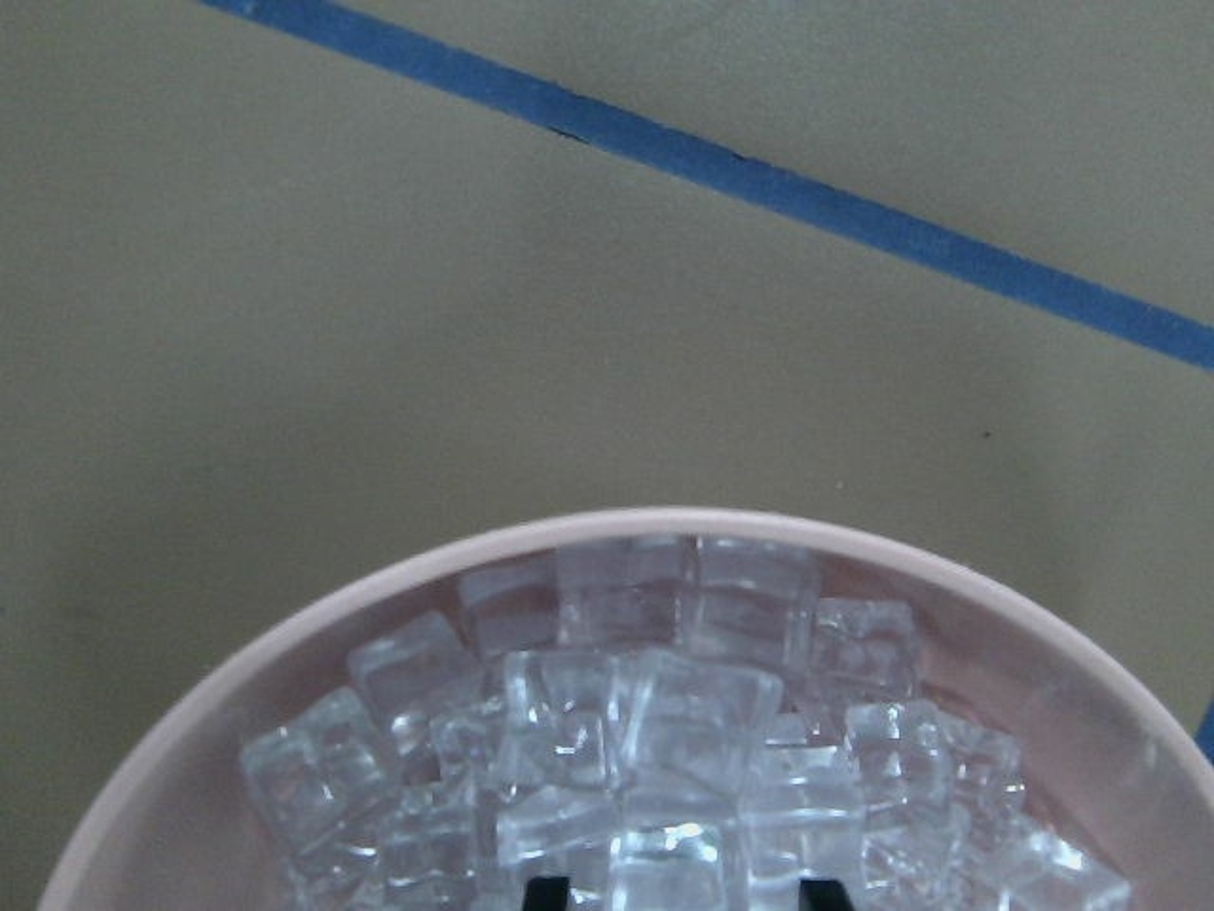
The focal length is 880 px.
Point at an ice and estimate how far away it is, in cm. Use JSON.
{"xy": [702, 712], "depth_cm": 16.2}
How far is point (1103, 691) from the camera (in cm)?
12.9
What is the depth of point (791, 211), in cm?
21.1
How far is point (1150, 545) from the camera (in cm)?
22.5
